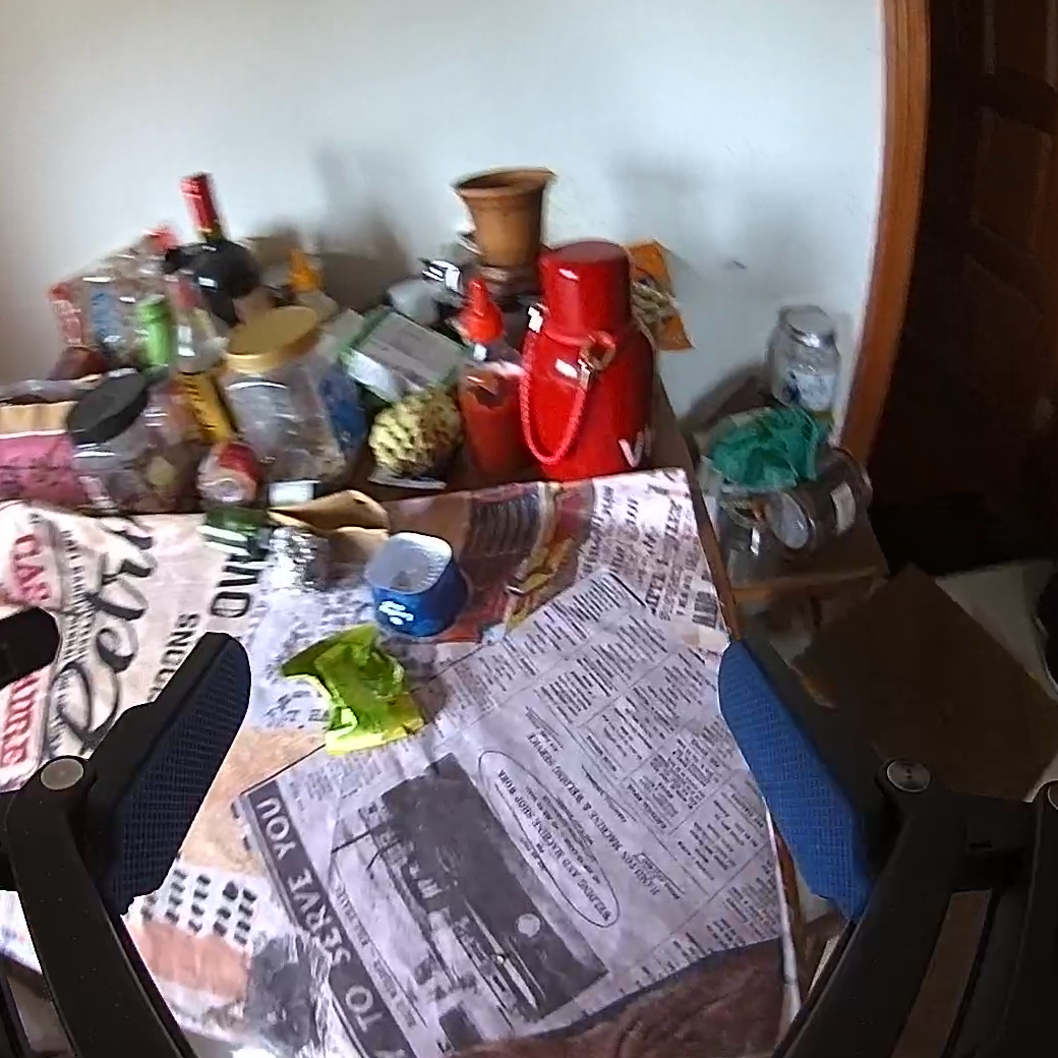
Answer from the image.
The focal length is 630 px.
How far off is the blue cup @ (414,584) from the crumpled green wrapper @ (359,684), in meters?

About 0.077 metres

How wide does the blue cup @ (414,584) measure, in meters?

About 0.066 metres

